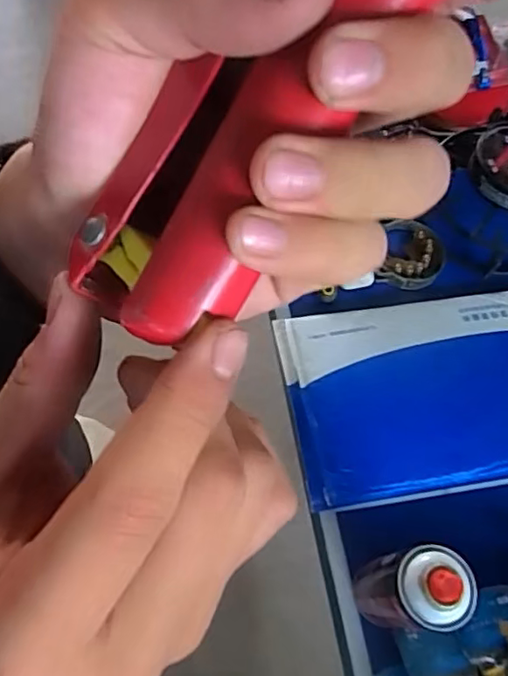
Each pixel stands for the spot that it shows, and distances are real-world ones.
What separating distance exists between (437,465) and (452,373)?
0.114m

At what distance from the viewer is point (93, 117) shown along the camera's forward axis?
0.137 meters

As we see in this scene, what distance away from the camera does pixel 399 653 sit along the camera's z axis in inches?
23.08

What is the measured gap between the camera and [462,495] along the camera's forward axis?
677mm

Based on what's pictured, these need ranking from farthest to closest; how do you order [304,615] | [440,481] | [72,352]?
[304,615]
[440,481]
[72,352]

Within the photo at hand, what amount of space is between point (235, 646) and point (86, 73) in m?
1.390

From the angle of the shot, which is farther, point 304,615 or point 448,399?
point 304,615

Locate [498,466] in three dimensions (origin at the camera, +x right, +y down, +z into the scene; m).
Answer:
(0.270, 0.142, 0.663)

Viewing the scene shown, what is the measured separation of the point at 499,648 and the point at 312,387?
0.321 meters

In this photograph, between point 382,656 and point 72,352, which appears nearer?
point 72,352

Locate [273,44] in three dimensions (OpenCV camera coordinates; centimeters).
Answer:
(0.4, -5.9, 11.8)

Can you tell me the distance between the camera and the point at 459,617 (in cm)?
47.5

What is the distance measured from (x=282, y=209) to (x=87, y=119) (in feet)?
0.180

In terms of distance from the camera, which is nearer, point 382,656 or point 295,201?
point 295,201

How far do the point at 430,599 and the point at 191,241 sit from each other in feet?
1.444

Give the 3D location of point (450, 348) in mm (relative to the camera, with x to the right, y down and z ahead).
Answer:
(237, 12, 720)

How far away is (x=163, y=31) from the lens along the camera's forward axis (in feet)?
0.410

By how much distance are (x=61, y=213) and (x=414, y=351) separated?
2.005 feet

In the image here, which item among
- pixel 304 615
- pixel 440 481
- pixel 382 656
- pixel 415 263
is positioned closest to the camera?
pixel 382 656

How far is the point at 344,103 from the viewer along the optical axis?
117mm

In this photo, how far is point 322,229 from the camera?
122 millimetres

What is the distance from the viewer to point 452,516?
670mm

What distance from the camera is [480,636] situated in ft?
1.979
